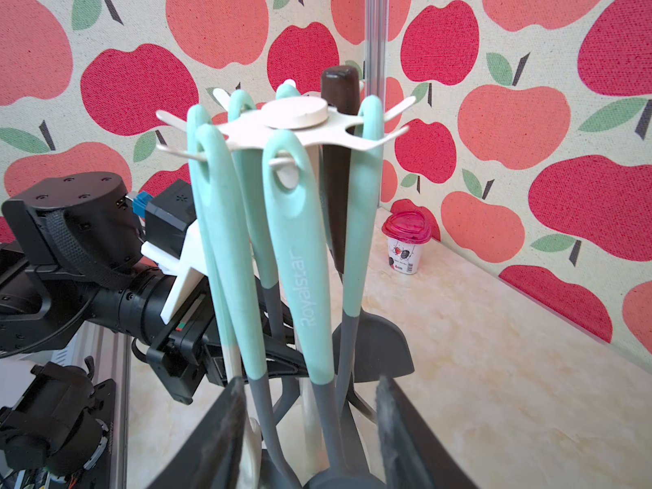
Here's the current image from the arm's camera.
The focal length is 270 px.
distance from camera to the spot at column 43, row 305 (m) = 0.191
the spot at column 602, row 440 distance from viewpoint (m) = 0.376
distance camera to the spot at column 102, row 243 (m) = 0.181
the spot at column 564, row 389 compared to the spot at column 318, row 46, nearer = spot at column 564, row 389
the spot at column 102, row 243 distance from the spot at column 43, row 305 (m) = 0.071
dist the spot at column 318, row 46 to the spot at column 195, row 239 (m) = 0.625
farther from viewpoint the spot at column 20, row 278 vs the spot at column 195, row 239 = spot at column 20, row 278
